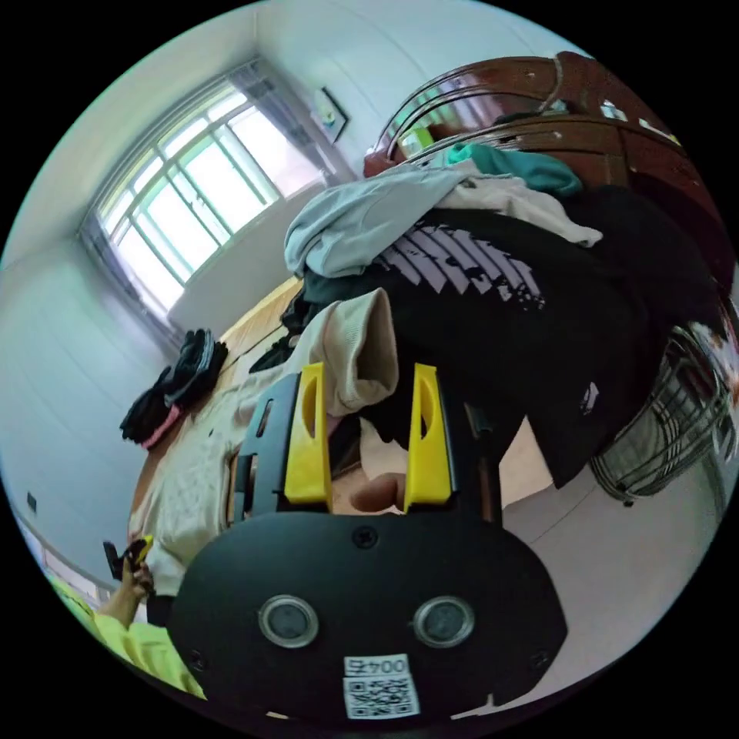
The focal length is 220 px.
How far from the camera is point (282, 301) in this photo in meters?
0.999

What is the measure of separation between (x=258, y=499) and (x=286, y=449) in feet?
0.068

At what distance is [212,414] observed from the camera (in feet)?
1.884

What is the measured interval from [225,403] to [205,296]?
5.408ft

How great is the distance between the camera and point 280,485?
0.061 meters

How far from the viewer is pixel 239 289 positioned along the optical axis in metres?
1.563

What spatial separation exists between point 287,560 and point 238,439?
436 mm

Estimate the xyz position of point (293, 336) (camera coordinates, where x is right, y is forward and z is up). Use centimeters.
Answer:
(-20.1, 53.4, 10.6)

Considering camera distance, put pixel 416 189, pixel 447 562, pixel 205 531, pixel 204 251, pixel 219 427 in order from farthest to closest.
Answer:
pixel 204 251
pixel 219 427
pixel 205 531
pixel 416 189
pixel 447 562

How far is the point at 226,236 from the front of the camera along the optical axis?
4.605ft

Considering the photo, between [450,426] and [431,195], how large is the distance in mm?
283

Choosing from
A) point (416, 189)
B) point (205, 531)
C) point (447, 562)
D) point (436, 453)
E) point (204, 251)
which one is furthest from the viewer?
point (204, 251)

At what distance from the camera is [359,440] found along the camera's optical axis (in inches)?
10.35

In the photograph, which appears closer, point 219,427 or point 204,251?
point 219,427

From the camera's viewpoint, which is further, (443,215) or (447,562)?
(443,215)

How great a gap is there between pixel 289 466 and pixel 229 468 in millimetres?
415

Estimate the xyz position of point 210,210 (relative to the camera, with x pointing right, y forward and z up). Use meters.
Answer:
(-1.431, 1.244, 1.477)

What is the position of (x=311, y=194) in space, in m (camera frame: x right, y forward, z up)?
(-0.484, 1.340, 1.476)

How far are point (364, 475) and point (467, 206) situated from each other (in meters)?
0.362

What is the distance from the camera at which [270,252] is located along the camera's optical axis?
1.480m

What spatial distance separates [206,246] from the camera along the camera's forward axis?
1.397 m

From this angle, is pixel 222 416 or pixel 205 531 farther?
pixel 222 416

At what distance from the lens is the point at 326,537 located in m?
0.044
